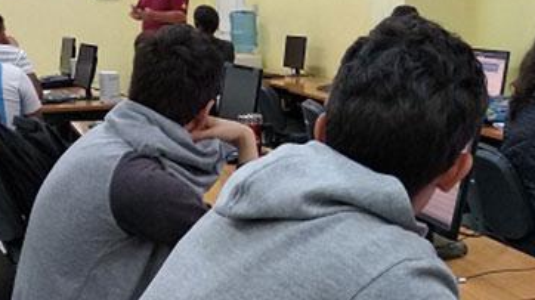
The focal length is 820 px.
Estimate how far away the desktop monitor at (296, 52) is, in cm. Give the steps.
Endpoints: (299, 35), (295, 74)
True span ≈ 30.9 cm
Span in pixels = √((299 - 295)² + (74 - 35)²) = 39 px
Depth = focal length · true span / span in pixels = 820 · 30.9 / 39 = 649.7 cm
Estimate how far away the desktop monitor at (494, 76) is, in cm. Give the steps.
Endpoints: (492, 49), (492, 97)
True span ≈ 27.1 cm
Span in pixels = 97 - 49 = 48 px
Depth = focal length · true span / span in pixels = 820 · 27.1 / 48 = 463.0 cm
